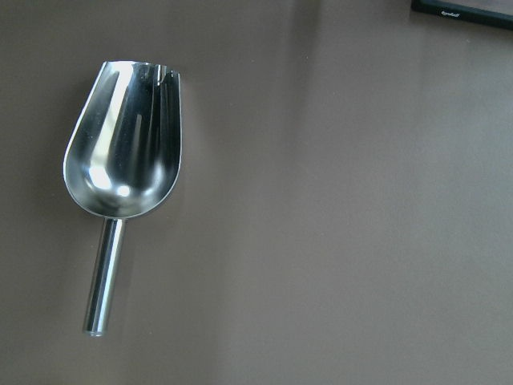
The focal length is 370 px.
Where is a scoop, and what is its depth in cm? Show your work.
Location: (123, 151)
Edges: (63, 176), (151, 209)
Size in the image = √((151 - 63)² + (209 - 176)²) = 94 px
True size ≈ 7.7 cm
Distance from the camera = focal length × true size / size in the image = 370 × 7.7 / 94 = 30.3 cm
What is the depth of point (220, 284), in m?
0.346
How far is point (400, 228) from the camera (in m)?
0.341
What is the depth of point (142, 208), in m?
0.315
